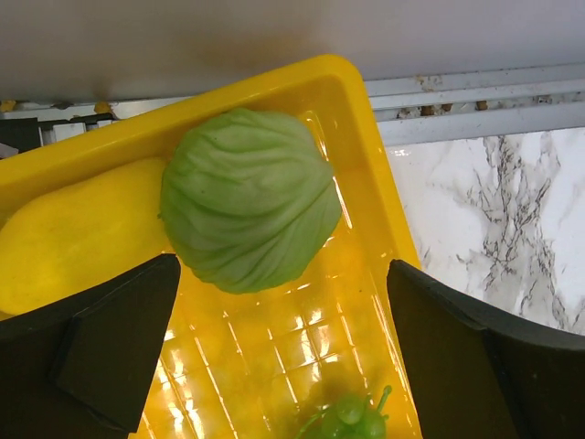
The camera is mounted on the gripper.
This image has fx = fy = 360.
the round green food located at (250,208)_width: 90 millimetres
